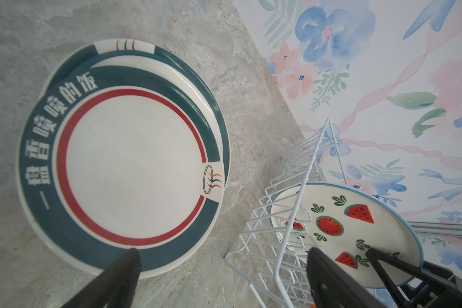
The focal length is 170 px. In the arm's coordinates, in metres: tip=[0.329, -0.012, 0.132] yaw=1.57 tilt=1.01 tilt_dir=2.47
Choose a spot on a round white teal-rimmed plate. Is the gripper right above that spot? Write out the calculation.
Round white teal-rimmed plate: pixel (100, 47)
Spot straight below the gripper: (152, 238)
Gap right in the image: about -0.061 m
Gap up in the image: about 0.154 m
Image right, in the arm's axes = (cos(yaw), sin(yaw)) = (cos(1.57), sin(1.57)) = (0.001, 1.000)
Image up, in the arm's axes = (-sin(yaw), cos(yaw)) = (-1.000, 0.001)
Move = gap right * image right + gap up * image up = -0.061 * (0.001, 1.000) + 0.154 * (-1.000, 0.001) = (-0.154, -0.061) m
Goal = tip + move = (0.329, -0.012) + (-0.154, -0.061) = (0.175, -0.073) m
Distance to move = sqrt((-0.154)^2 + (-0.061)^2) = 0.166 m
Lined up (within 0.02 m)? 0.166 >= 0.02, so no
